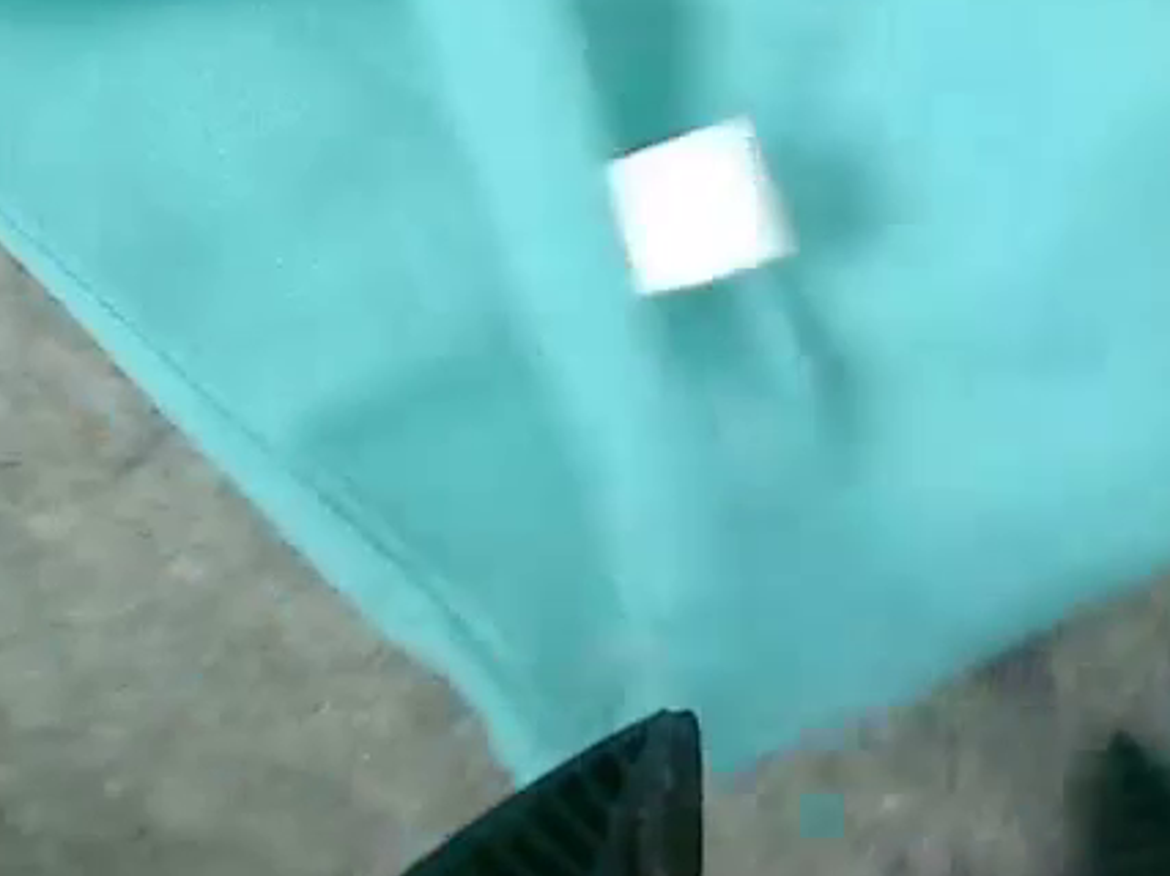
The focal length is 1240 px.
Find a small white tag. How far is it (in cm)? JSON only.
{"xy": [697, 209], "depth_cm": 16.8}
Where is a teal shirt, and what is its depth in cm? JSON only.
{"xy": [787, 398], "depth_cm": 18.2}
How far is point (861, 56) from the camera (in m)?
0.16
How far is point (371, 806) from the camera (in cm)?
20.2
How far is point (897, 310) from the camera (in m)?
0.18
